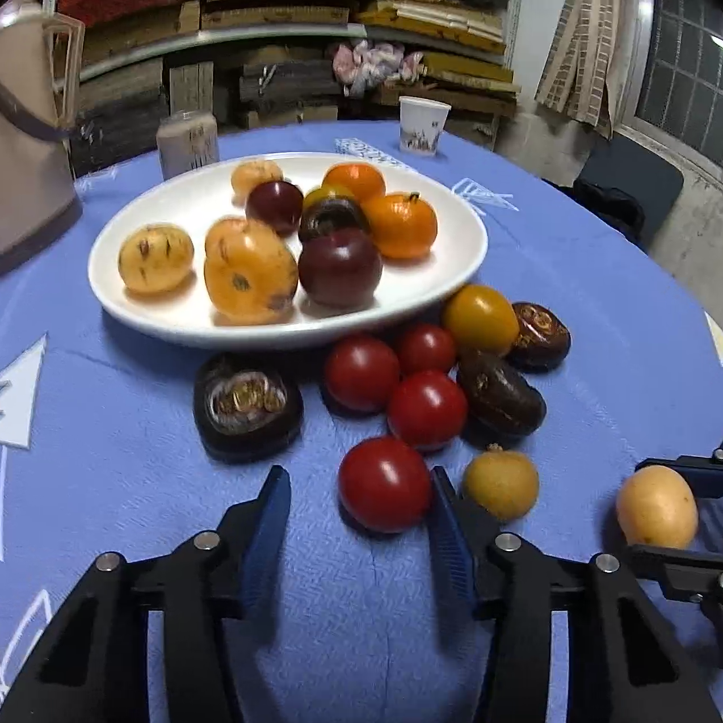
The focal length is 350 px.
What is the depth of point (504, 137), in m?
1.31
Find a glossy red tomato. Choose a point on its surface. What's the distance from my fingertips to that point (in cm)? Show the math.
Where the fingertips would meet: pixel (358, 477), depth: about 13.1 cm
Glossy red tomato: pixel (384, 477), depth: about 10.4 cm
Forward = object depth - fingertip depth = 10.4 - 13.1 = -2.7 cm
Right of the fingertips: about 0.8 cm
Down from the fingertips: about -0.7 cm
Distance = sqrt(forward^2 + right^2 + down^2) = sqrt((-2.7)^2 + 0.8^2 + (-0.7)^2) = 2.9 cm
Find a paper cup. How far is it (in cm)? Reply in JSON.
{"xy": [421, 118], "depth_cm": 36.1}
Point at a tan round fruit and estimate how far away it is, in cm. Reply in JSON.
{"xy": [157, 255], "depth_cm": 14.5}
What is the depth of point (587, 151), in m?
0.99
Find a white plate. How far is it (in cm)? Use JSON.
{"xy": [192, 201], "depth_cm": 23.7}
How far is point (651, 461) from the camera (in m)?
0.12
